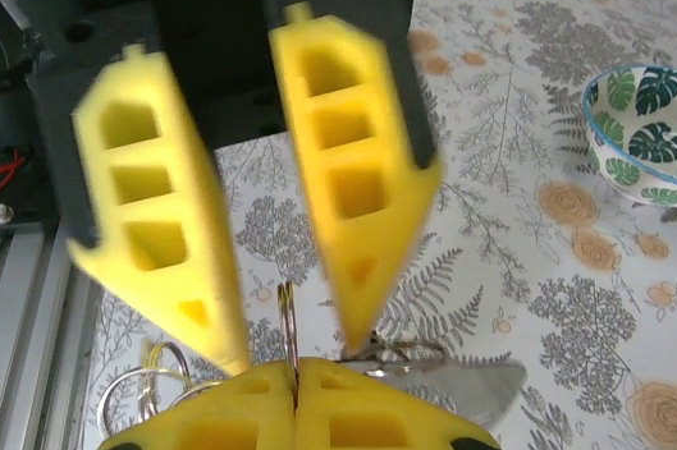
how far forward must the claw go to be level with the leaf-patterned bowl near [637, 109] 295 mm
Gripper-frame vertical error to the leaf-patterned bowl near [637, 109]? Down: 27 mm
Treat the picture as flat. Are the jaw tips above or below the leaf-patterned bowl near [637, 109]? Below
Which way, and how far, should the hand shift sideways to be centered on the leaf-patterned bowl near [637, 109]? Right: 266 mm
